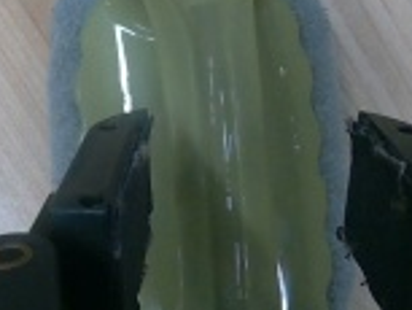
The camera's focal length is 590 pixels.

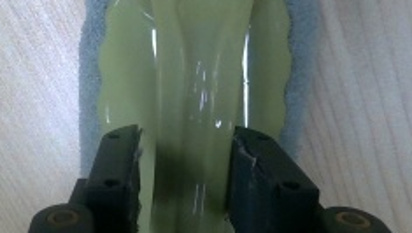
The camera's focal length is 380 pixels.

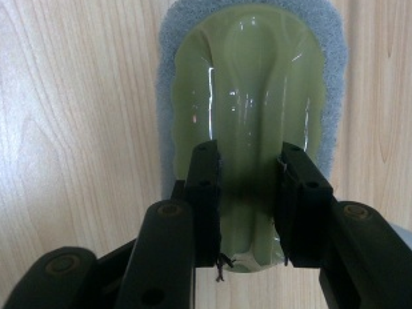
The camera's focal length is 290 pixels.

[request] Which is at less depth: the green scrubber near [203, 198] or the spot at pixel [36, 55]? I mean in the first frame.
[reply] the green scrubber near [203, 198]
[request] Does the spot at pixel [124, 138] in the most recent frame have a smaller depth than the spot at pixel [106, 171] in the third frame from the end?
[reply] no
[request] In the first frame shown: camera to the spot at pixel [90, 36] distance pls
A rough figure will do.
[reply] 144 mm
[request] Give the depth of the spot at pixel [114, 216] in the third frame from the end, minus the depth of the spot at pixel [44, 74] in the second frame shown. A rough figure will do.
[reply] -73 mm
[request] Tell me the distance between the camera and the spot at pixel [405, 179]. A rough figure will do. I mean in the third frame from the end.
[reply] 85 mm
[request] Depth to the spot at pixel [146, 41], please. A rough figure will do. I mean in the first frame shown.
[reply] 137 mm
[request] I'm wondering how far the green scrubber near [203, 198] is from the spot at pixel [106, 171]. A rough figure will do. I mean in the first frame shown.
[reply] 52 mm
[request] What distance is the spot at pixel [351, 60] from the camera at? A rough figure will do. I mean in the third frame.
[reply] 233 mm
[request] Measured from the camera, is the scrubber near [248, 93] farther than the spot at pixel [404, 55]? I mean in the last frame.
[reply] no
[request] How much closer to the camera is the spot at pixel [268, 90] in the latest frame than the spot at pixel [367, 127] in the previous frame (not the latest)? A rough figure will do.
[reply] 73 mm
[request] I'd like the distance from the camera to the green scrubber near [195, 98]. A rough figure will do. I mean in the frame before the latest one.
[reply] 93 mm
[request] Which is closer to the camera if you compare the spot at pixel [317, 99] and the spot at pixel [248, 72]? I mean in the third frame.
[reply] the spot at pixel [248, 72]
